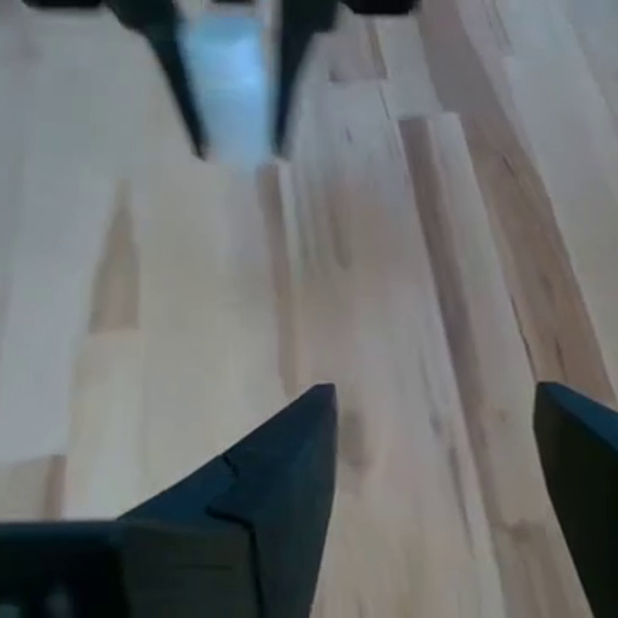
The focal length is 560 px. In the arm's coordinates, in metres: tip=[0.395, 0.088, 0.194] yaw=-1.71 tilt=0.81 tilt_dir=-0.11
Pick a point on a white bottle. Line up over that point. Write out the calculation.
White bottle: pixel (222, 40)
Going straight down, the gripper lands at: (423, 511)
Offset right in the image ≈ -0.081 m
Offset up in the image ≈ 0.161 m
Image right, in the arm's axes = (cos(yaw), sin(yaw)) = (cos(-1.71), sin(-1.71)) = (-0.139, -0.990)
Image up, in the arm's axes = (-sin(yaw), cos(yaw)) = (0.990, -0.139)
Move = offset right · image right + offset up · image up = -0.081 · (-0.139, -0.990) + 0.161 · (0.990, -0.139) = (0.171, 0.058) m
Goal = tip + move = (0.395, 0.088) + (0.171, 0.058) = (0.566, 0.146) m
Length of the move = √(0.171² + 0.058²) = 0.181 m
Lined up before the move (within 0.02 m)? 0.181 ≥ 0.02, so no
